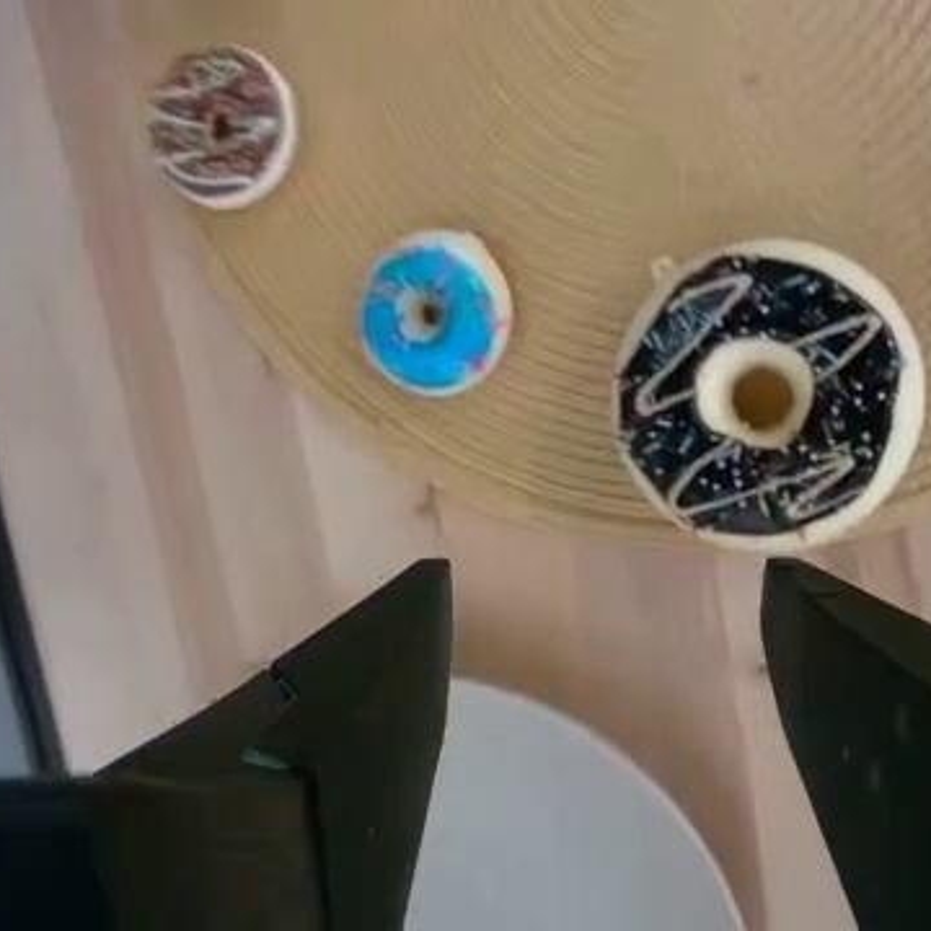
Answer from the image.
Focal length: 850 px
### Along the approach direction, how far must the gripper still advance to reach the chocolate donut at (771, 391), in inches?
About 4.9in.

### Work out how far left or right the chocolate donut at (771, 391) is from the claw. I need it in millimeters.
I'd say 50mm to the right.

